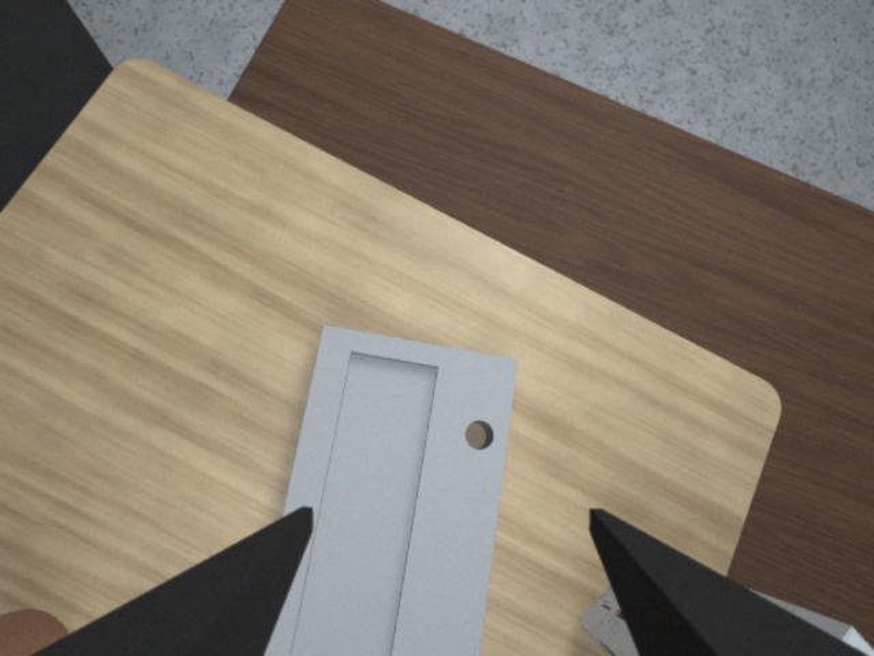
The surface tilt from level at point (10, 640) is 84°.
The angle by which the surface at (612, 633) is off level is 90°.
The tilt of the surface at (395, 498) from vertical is 90°.
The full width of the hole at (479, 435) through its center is 1.7 cm.
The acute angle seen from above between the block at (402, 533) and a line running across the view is 81°.
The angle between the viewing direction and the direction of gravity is 14°.
